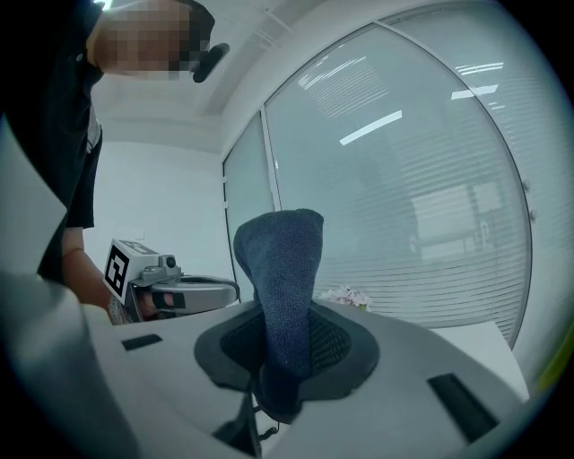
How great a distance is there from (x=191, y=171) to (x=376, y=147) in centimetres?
176.3

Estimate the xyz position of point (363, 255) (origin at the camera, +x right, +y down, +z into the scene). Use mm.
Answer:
(301, 101, 496)

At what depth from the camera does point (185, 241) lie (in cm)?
117.6

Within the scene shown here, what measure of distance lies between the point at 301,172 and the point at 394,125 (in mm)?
482

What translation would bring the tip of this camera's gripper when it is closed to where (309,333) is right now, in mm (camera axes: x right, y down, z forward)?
(21, 14, -32)

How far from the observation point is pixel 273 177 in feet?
2.768

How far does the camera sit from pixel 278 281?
83 mm

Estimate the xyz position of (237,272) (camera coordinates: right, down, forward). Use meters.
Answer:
(-0.549, 0.467, 1.381)

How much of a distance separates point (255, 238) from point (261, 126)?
1.201 m

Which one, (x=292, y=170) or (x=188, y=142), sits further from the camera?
(x=188, y=142)

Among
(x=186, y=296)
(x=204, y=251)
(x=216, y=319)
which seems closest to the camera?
(x=216, y=319)

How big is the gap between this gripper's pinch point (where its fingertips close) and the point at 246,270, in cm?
3.4

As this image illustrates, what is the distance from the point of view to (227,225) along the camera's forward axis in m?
1.502

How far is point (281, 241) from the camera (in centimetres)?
9.7

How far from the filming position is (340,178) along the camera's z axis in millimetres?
550

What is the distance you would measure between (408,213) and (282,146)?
77.9cm

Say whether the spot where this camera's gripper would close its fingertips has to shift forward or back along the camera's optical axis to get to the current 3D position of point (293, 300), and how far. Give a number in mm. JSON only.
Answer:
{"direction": "back", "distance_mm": 29}

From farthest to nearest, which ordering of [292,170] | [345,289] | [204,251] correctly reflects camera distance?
[204,251], [292,170], [345,289]

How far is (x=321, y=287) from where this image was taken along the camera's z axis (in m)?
0.645

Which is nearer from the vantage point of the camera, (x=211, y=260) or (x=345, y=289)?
(x=345, y=289)

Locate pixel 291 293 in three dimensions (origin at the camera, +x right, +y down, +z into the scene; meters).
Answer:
(0.002, 0.039, 0.079)

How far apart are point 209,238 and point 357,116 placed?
1571mm

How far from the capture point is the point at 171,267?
0.157m

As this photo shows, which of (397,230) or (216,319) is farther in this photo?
(397,230)

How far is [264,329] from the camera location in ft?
0.249

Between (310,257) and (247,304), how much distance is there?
5.6cm

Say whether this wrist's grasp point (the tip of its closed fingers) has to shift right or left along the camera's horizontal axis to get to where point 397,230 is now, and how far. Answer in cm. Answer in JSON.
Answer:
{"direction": "right", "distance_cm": 39.3}
